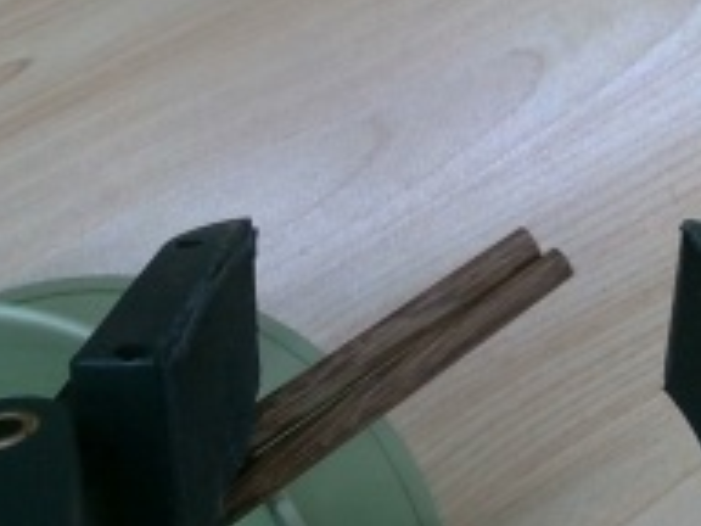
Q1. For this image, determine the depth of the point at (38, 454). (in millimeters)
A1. 66 millimeters.

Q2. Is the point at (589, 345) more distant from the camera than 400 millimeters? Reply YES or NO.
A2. NO.

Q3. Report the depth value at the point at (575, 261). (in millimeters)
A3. 178 millimeters.

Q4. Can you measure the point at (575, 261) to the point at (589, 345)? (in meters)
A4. 0.019 meters.

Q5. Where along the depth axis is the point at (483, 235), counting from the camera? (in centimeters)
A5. 18.2 centimeters.

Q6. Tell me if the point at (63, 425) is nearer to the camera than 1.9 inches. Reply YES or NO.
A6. NO.

